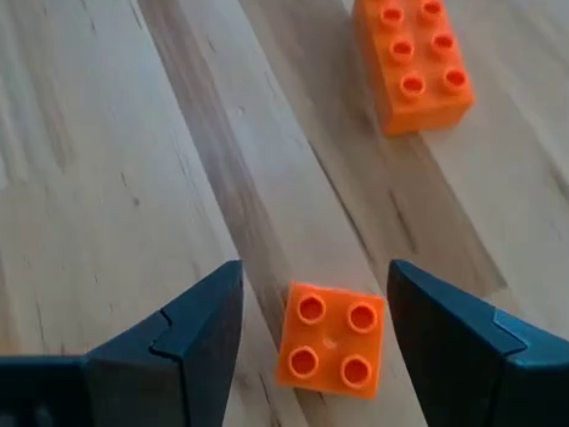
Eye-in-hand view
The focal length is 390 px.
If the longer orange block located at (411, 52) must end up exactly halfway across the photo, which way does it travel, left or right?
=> left
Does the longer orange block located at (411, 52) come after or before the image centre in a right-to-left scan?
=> before
